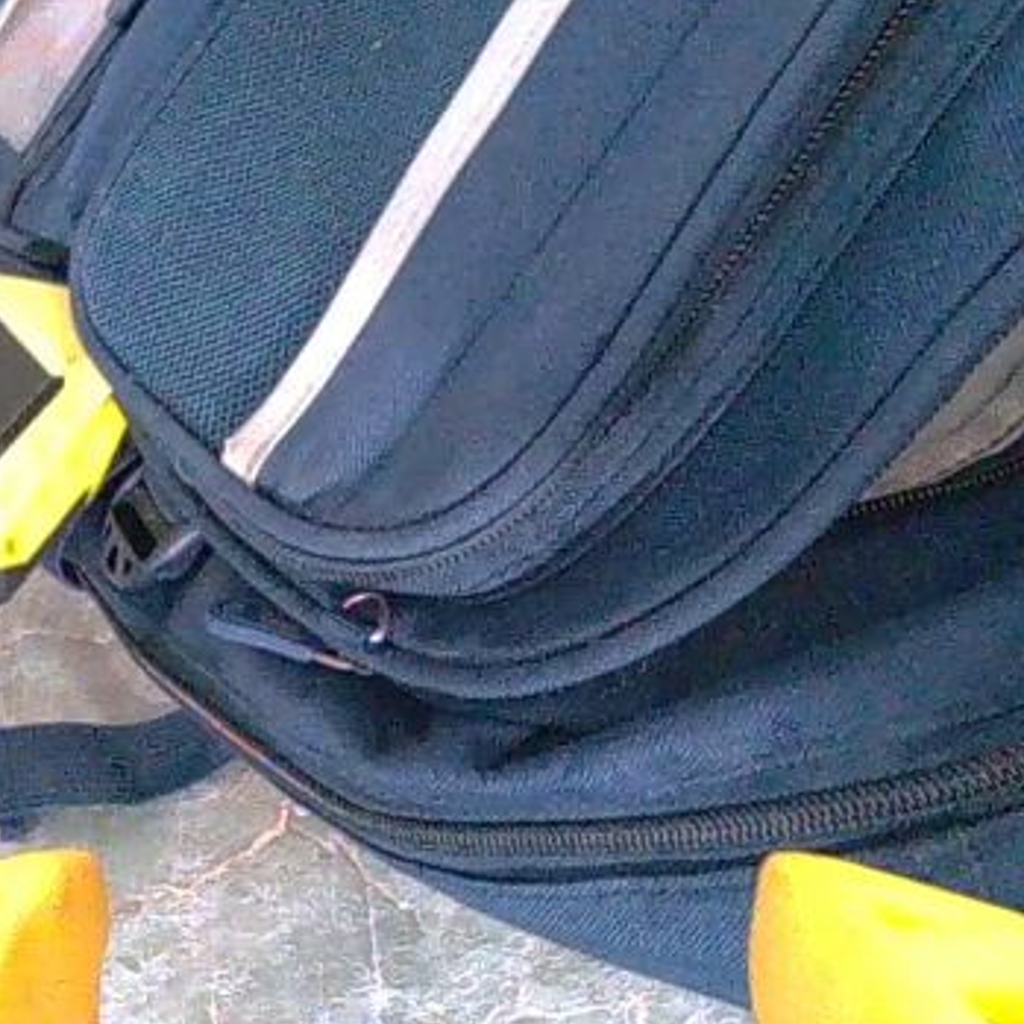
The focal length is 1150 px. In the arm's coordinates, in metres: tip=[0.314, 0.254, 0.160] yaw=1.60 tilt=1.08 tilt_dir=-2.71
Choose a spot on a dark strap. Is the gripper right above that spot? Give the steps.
Dark strap: at (60, 764)
Spot straight below the gripper: (922, 998)
Gap right in the picture ~ -0.218 m
Gap up in the picture ~ 0.069 m
Picture right, in the arm's axes = (cos(yaw), sin(yaw)) = (cos(1.60), sin(1.60)) = (-0.029, 1.000)
Picture up, in the arm's axes = (-sin(yaw), cos(yaw)) = (-1.000, -0.029)
Move = gap right * picture right + gap up * picture up = -0.218 * (-0.029, 1.000) + 0.069 * (-1.000, -0.029) = (-0.063, -0.220) m
New position = tip + move = (0.314, 0.254) + (-0.063, -0.220) = (0.251, 0.034) m
Length of the move = sqrt((-0.063)**2 + (-0.220)**2) = 0.229 m
Lined up (within 0.02 m)? 0.229 >= 0.02, so no
